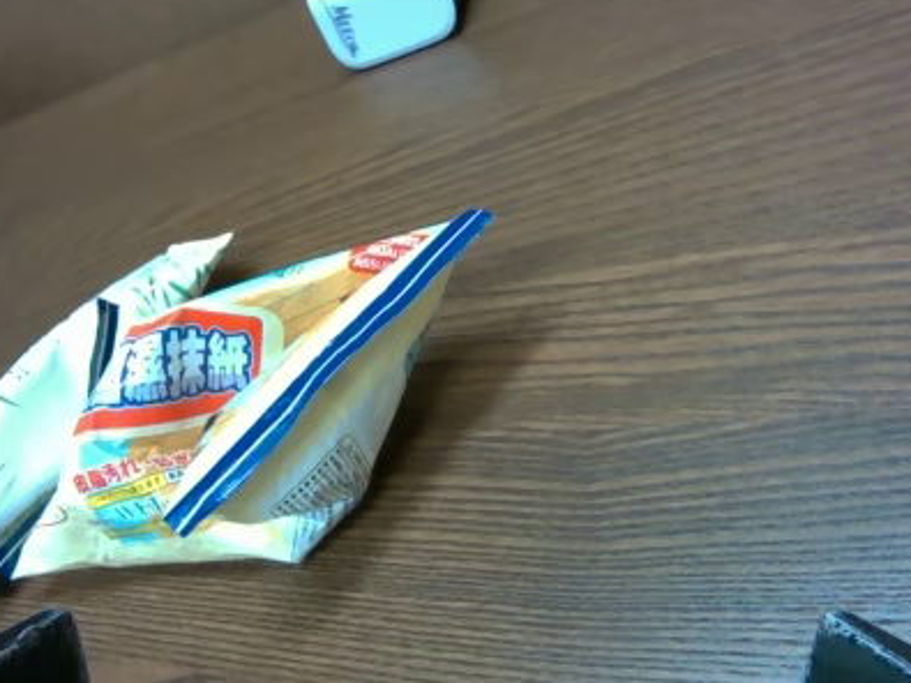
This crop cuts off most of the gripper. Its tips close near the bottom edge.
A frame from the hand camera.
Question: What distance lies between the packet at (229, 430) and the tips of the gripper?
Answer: 14.2 cm.

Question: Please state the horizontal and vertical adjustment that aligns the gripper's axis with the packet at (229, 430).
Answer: Left: 6.3 cm and down: 3.5 cm.

